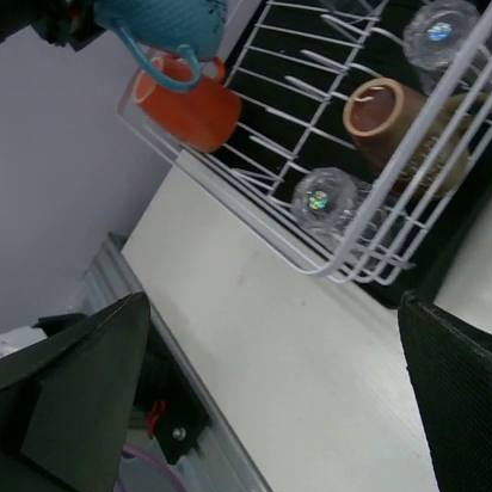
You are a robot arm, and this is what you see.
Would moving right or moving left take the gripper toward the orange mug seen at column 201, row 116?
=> Left.
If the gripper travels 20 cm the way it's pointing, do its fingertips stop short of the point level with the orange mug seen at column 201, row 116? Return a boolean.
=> True
